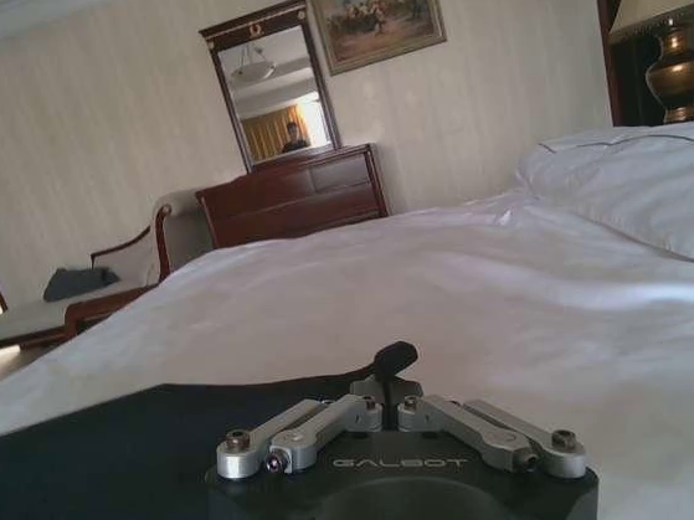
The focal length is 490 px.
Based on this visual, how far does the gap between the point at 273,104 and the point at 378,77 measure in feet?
2.400

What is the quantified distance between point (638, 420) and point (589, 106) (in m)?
3.349

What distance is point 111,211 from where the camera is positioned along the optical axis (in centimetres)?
375.2

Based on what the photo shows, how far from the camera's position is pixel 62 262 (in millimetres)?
3892

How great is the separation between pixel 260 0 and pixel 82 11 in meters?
1.259

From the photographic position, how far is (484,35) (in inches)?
124.09

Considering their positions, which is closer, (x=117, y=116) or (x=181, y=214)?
(x=181, y=214)

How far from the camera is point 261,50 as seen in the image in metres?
3.303

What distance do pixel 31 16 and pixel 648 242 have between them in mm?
4201

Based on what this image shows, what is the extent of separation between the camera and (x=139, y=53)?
3463mm

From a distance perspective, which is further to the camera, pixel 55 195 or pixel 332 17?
pixel 55 195

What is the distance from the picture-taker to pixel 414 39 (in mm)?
3205

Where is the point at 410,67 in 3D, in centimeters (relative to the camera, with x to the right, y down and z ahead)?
(42.1, -127.4, 325.6)

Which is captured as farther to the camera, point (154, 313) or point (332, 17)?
point (332, 17)

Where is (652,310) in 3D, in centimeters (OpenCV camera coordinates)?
(28.5, 4.7, 44.2)

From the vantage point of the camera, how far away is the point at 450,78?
10.621 ft

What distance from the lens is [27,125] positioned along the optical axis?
12.063ft
